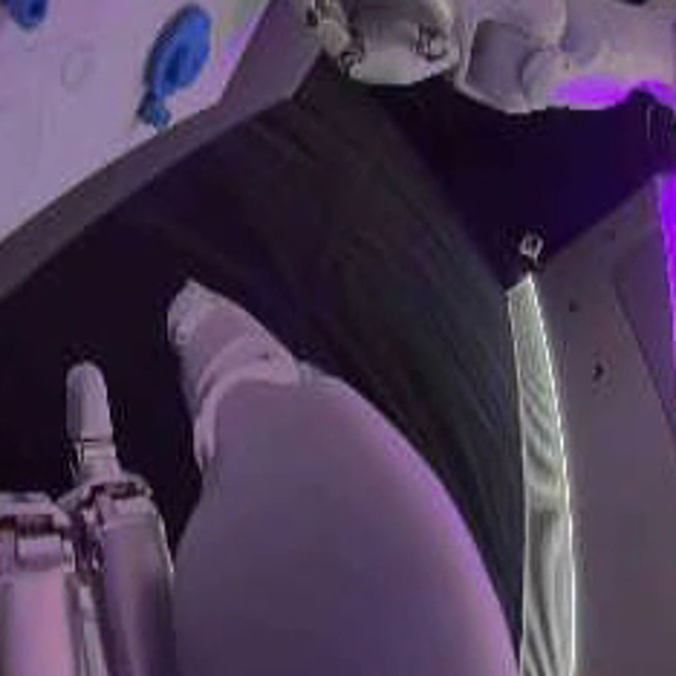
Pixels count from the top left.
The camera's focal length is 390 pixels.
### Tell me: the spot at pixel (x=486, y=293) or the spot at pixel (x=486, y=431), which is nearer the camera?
the spot at pixel (x=486, y=431)

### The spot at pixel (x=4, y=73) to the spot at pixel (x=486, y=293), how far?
2.48 m

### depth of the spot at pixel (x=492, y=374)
1.92 m

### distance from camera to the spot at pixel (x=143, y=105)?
0.26 m

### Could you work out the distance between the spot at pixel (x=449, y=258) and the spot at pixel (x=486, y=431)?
0.77 m

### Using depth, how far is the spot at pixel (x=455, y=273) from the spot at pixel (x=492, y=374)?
0.44 m

